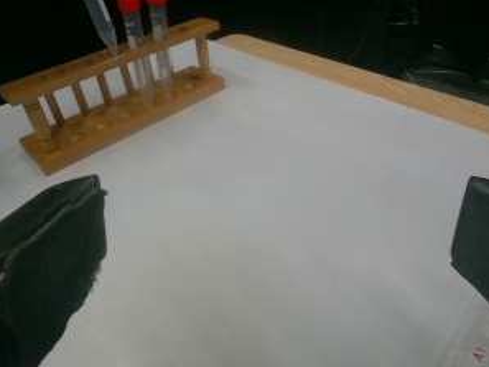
Teleop here, how wide is the wooden tube rack at (63, 140) so I can set the jaws in centimeters?
8.7 centimeters
Okay, and how long is the wooden tube rack at (63, 140) in centimeters?
21.5 centimeters
Depth estimate for the wooden tube rack at (63, 140), please. In centimeters, please.
36.9 centimeters
